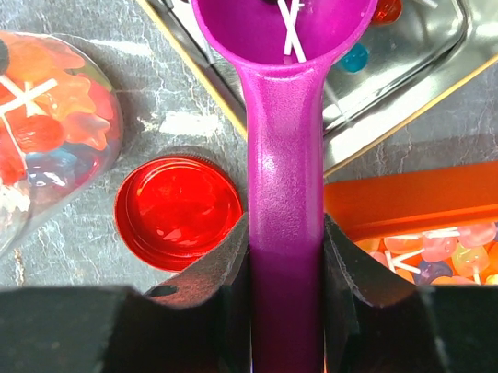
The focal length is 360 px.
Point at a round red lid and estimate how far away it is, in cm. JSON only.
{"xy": [177, 203], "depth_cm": 19.4}
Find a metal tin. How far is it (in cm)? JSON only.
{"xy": [428, 53], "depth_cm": 18.1}
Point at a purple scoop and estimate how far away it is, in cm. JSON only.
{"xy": [242, 27], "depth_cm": 12.5}
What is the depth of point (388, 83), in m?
0.184
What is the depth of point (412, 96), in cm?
18.7
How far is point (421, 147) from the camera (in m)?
0.197
